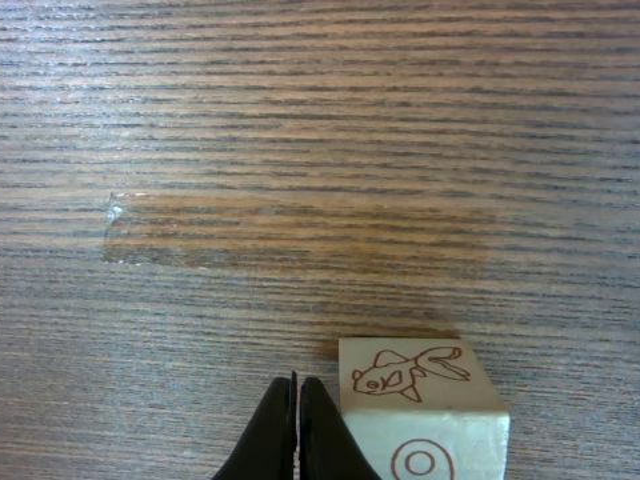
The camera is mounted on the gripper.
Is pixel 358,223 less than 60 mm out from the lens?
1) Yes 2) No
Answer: 2
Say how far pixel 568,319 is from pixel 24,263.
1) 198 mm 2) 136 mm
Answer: 2
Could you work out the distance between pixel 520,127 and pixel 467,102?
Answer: 13 mm
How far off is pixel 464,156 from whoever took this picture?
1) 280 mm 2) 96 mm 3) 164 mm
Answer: 2
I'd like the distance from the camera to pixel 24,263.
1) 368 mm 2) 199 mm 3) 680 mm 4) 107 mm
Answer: 4
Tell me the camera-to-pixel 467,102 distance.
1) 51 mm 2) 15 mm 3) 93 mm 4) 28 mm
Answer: 3
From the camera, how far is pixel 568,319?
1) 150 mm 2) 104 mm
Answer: 2
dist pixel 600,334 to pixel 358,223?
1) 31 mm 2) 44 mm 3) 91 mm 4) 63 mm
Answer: 4
